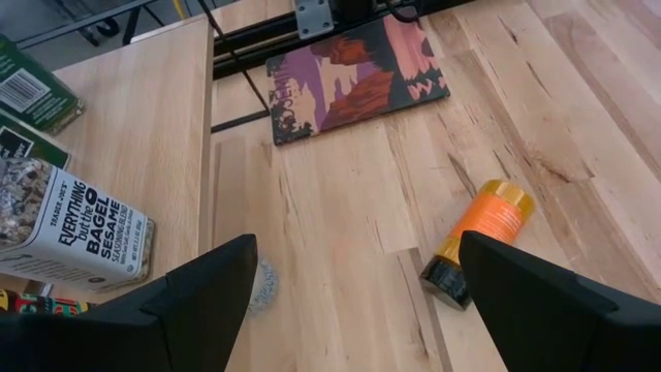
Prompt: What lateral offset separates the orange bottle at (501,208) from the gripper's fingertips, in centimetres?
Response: 12.8 cm to the right

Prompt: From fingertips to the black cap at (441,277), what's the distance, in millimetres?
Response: 178 mm

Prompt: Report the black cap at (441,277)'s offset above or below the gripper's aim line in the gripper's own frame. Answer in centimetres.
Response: 9.9 cm down

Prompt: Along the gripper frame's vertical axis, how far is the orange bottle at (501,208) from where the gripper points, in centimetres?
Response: 5.3 cm down

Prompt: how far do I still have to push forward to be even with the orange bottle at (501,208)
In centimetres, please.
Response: 15.6 cm

